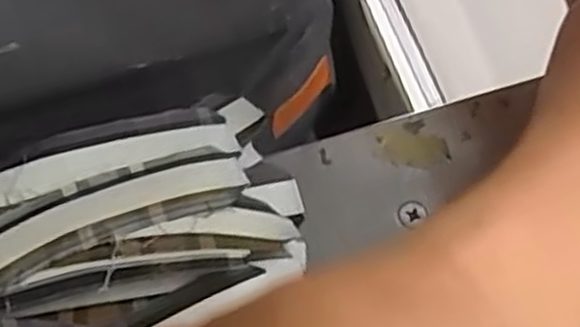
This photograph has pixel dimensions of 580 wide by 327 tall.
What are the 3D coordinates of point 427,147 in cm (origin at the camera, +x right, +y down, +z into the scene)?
(5.9, -0.7, 32.7)

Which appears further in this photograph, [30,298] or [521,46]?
[521,46]

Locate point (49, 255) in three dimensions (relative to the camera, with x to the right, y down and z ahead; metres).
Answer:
(-0.087, 0.034, 0.268)

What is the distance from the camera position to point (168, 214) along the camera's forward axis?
0.924ft

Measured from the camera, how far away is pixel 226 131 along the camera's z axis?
32.0 cm

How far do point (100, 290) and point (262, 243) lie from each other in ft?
0.21

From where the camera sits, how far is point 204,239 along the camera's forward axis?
0.28 m

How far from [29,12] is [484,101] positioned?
19.5 centimetres

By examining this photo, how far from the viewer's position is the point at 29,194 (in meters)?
0.29

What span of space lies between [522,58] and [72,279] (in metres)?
0.32

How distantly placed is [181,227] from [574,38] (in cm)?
16.3

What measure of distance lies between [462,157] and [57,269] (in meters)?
0.17

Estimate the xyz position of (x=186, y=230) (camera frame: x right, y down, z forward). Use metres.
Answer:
(-0.039, 0.025, 0.279)

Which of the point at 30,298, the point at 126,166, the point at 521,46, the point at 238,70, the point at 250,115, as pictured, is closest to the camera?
the point at 30,298

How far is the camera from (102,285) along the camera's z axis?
0.26m

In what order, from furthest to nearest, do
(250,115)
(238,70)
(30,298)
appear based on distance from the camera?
(238,70) → (250,115) → (30,298)

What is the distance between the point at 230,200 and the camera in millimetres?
293

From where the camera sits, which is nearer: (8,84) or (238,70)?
(8,84)

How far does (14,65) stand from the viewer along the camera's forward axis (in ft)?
0.87

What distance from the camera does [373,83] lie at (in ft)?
1.68

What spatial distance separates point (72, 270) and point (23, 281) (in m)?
0.02

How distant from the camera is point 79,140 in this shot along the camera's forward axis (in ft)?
0.98

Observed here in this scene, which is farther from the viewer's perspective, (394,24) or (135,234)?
(394,24)
